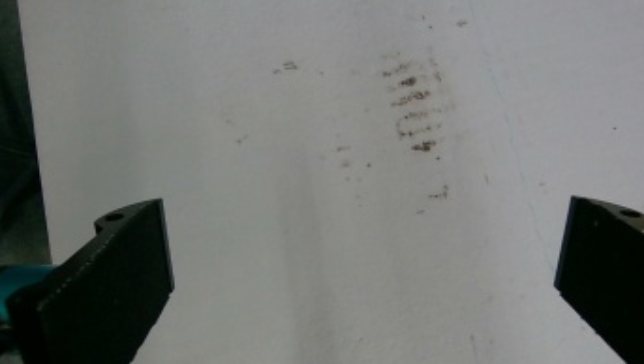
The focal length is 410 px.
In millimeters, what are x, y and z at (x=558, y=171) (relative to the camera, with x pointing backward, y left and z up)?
(-280, -162, 7)

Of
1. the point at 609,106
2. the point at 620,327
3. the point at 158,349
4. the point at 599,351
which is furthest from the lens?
the point at 609,106

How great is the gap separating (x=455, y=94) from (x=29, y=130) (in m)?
0.365

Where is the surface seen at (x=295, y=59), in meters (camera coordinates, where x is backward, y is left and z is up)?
(-0.272, 0.017, 0.082)

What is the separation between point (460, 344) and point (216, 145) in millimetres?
198

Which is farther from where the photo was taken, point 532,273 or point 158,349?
point 532,273

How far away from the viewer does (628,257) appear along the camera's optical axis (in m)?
0.077

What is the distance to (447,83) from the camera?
280mm

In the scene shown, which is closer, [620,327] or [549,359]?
[620,327]

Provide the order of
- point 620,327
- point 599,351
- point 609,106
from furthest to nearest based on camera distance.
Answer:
point 609,106, point 599,351, point 620,327

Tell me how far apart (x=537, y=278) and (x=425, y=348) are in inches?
3.48

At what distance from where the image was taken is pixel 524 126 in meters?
0.282

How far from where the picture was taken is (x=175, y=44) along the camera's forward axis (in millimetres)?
265

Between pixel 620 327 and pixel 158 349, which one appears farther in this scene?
pixel 158 349

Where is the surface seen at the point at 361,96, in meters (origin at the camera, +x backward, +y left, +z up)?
(-0.272, -0.026, 0.057)

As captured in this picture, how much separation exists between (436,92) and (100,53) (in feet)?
0.726

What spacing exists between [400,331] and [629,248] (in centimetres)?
19.2

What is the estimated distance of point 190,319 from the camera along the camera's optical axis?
0.787ft

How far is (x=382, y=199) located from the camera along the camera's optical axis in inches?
10.37

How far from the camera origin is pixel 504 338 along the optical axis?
0.846 ft

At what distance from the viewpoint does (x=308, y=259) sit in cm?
25.3

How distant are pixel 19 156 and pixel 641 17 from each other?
515mm

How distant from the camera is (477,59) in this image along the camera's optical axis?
286 mm
